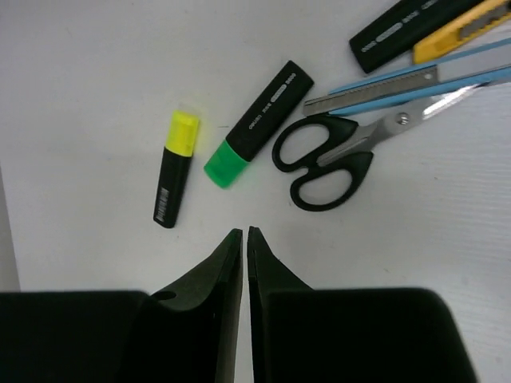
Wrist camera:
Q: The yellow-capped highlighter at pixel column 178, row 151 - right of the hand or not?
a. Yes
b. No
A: b. No
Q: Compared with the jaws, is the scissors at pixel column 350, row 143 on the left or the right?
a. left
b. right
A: b. right
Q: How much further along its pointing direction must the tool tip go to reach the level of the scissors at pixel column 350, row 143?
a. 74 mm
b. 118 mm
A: a. 74 mm
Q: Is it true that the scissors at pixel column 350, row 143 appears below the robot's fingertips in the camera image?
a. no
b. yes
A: a. no
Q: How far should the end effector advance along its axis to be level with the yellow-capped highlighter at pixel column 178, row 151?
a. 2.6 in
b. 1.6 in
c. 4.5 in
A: c. 4.5 in
